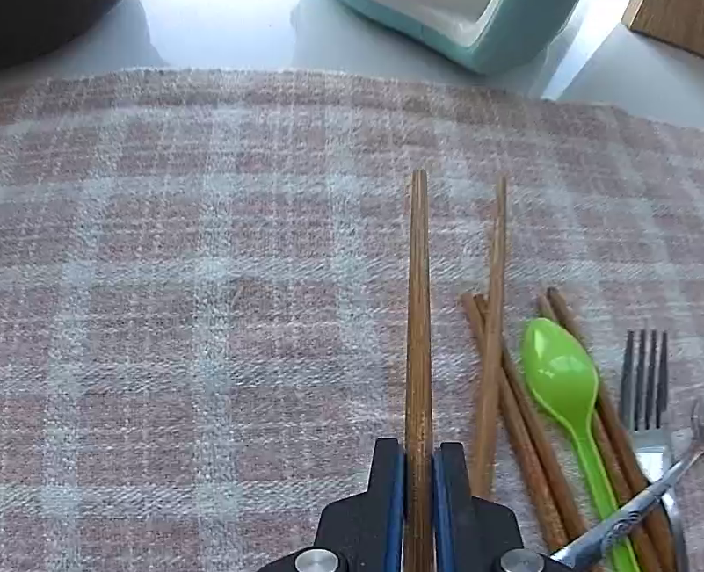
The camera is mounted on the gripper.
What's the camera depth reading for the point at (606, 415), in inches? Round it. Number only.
7
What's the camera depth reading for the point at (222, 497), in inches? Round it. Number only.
6
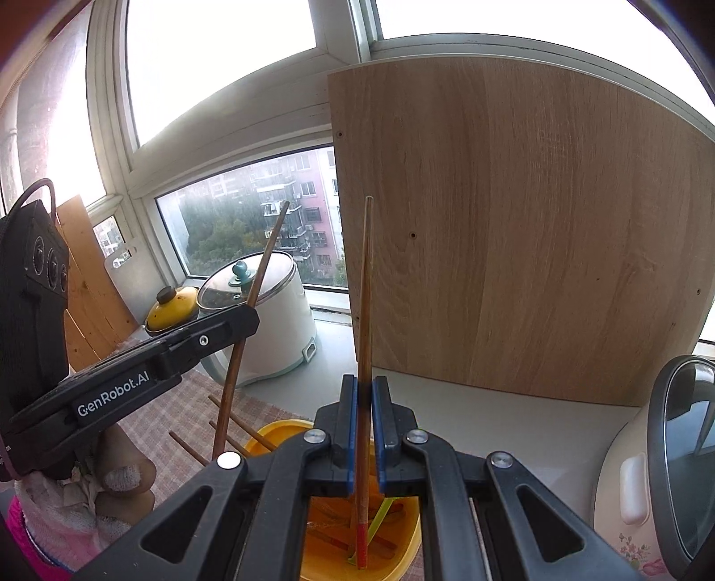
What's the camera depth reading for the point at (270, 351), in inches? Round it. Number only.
15
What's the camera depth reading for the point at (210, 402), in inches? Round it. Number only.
16
